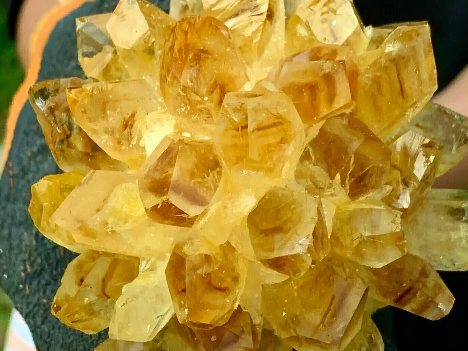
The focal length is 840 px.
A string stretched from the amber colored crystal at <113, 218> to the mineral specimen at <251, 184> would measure 1.3 in.
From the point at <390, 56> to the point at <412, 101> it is 0.5 in.
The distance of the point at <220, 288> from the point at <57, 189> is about 1.9 in.
